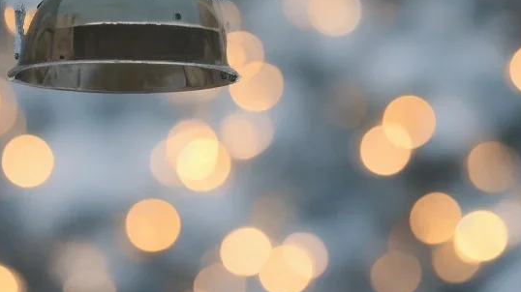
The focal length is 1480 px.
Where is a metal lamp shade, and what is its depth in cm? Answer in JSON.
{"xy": [125, 30], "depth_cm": 57.5}
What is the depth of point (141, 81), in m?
0.622
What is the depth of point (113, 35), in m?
0.575
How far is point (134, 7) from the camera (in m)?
0.577
